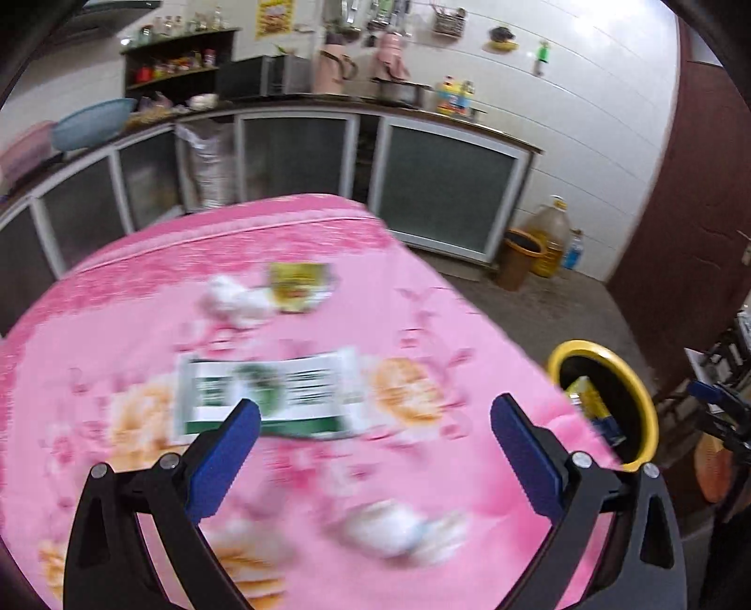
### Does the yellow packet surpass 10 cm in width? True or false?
False

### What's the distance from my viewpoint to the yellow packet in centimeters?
32.6 cm

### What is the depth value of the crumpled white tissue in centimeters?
15.0 cm

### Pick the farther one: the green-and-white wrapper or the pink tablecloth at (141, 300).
The pink tablecloth

